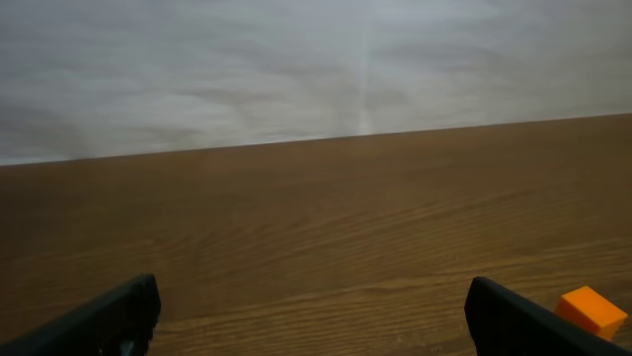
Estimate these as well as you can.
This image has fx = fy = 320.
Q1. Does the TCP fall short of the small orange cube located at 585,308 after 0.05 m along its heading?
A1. Yes.

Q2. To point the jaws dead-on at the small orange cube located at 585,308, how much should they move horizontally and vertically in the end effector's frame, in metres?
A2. Right 0.185 m and down 0.104 m.

